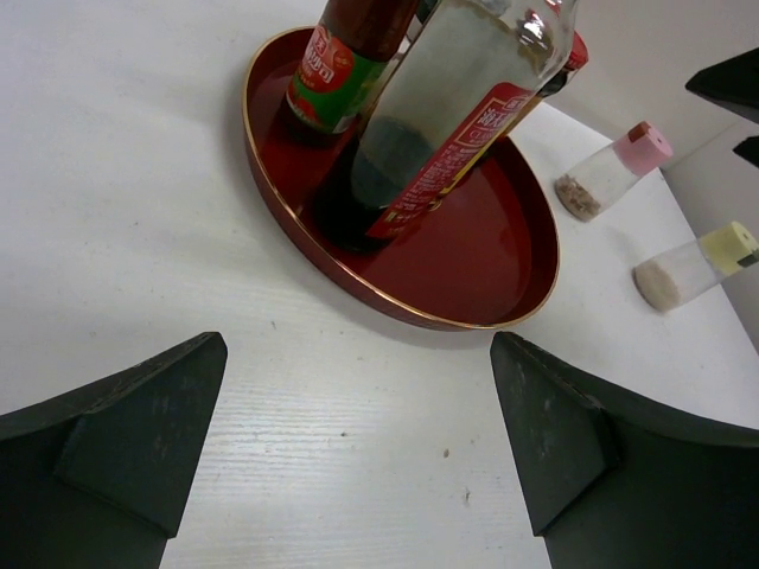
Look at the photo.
Prompt: Distance from the end of the fingers to the plate @ x=476, y=266, please. Measure in mm. Roughly is fine.
Response: 255 millimeters

